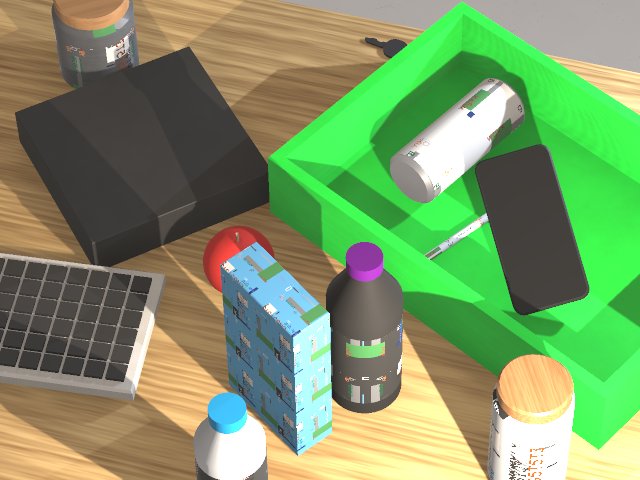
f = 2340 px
Query: Need to know if the bottle at (230, 442) is further from the camera than the key at (388, 46).
Result: no
Query: Work out which of the surface at (105, 98) and the jar at (531, 420) is closer to the camera.
Result: jar at (531, 420)
Query: So how far away from us is the surface at (417, 20) in this picture, in centimetres? Just the number.
Result: 344
Query: I want to know how far the surface at (441, 103) is from the camera. Report lengths in centimetres. Just the number.
Result: 219
Query: Now find how far the jar at (531, 420) is from the surface at (105, 98). Report lengths in centimetres. Just the number.
Result: 56
